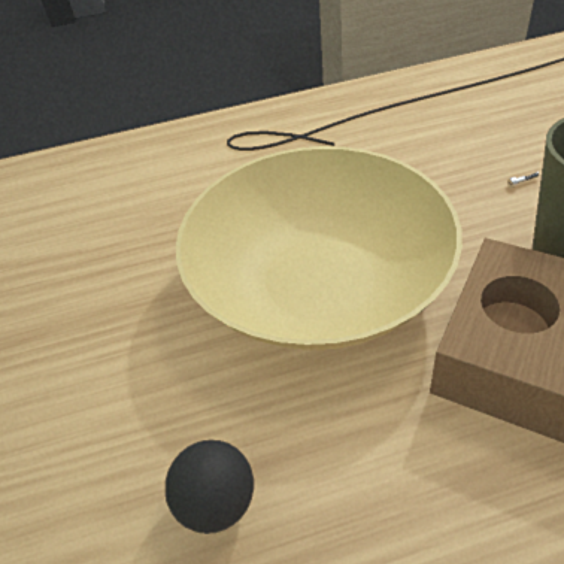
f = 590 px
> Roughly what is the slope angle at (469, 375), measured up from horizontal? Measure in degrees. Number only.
90
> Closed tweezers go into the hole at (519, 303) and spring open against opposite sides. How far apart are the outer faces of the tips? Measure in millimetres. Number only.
41
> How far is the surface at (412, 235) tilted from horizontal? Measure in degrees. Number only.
45
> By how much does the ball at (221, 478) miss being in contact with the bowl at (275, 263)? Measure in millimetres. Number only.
55
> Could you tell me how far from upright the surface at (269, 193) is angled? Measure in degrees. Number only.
39
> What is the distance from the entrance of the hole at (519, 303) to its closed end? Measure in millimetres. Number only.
23
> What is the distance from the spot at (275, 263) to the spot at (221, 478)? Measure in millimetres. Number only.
174
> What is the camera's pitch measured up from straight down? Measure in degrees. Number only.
43
